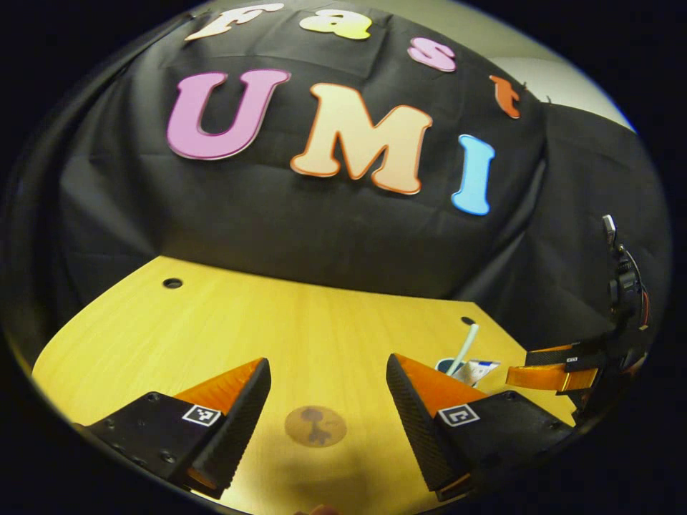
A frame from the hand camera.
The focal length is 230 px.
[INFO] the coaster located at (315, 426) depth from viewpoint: 219 millimeters
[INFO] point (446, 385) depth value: 93 millimeters
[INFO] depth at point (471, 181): 571 millimeters
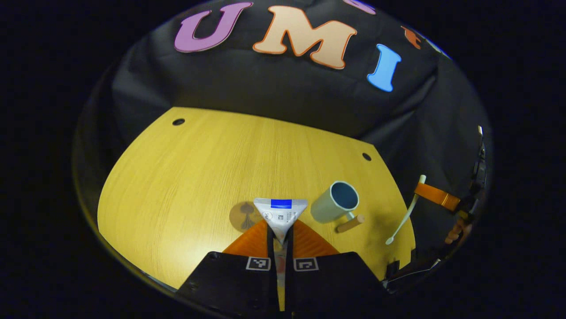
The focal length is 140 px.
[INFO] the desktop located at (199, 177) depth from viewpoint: 304 millimeters
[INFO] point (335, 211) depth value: 245 millimeters
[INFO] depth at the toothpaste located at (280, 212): 119 millimeters
